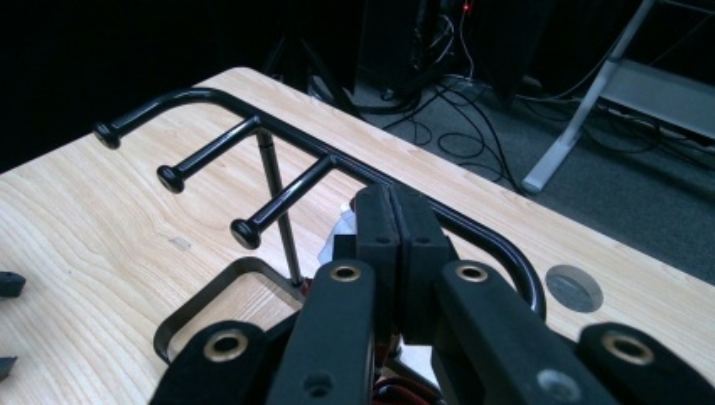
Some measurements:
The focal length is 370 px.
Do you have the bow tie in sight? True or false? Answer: False
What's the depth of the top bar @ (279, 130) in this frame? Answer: ~0.166 m
